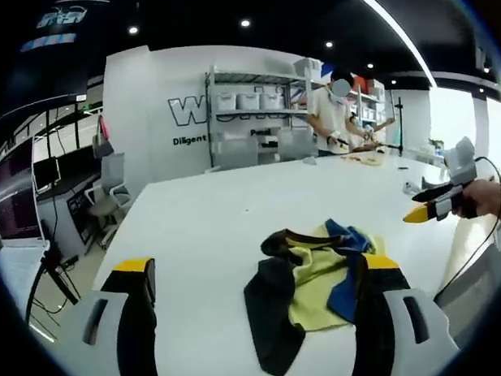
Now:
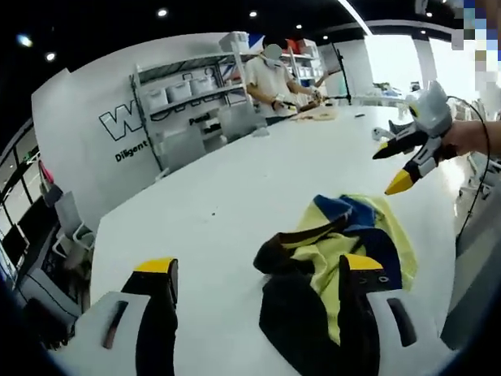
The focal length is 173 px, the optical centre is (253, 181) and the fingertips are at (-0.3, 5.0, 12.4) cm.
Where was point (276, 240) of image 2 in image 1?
[283, 234]
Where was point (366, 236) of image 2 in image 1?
[351, 257]
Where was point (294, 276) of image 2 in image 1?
[285, 261]
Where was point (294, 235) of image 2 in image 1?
[297, 235]
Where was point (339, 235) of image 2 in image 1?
[331, 250]
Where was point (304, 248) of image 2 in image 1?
[301, 247]
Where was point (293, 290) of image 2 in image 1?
[282, 269]
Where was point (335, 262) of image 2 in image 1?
[319, 268]
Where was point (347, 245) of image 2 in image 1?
[332, 258]
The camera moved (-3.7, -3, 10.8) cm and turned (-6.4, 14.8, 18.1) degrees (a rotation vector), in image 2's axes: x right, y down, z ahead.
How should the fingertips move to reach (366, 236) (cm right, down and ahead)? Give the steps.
Same point in image 1: (351, 257)
Lens distortion: noticeable, but triangulation still works here
With the camera's turn undone = (351, 257) rotated by (6.4, -14.8, -18.1) degrees = (310, 206)
Disparity in x = 310 - 366 = -56 px
Pixels from centre = 310 - 253 = 57 px
Depth = (focal length * move right - pixels from centre * move ahead) / disparity = (173 * (-3.7) - 57 * 10.8) / (-56) = (-640.1 - 615.6) / (-56) = -1255.7 / (-56) = 22.4 cm
Right of the camera ~ 18.2 cm
Down from the camera ~ 8.9 cm
From the fingertips = (right, down, depth) - fingertips = (18.2, 8.9, 22.4) - (-0.3, 5.0, 12.4) = (18.5, 3.9, 10.0) cm
Between the fingers? no
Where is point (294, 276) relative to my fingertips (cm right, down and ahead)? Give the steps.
Same point in image 1: (285, 261)
Lens distortion: too large to triangulate
Depth by eye ~ 20.6 cm
Right of the camera ~ 5.6 cm
Down from the camera ~ 13.0 cm
From the fingertips = (right, down, depth) - fingertips = (5.6, 13.0, 20.6) - (-0.3, 5.0, 12.4) = (5.9, 8.0, 8.2) cm
Between the fingers? no
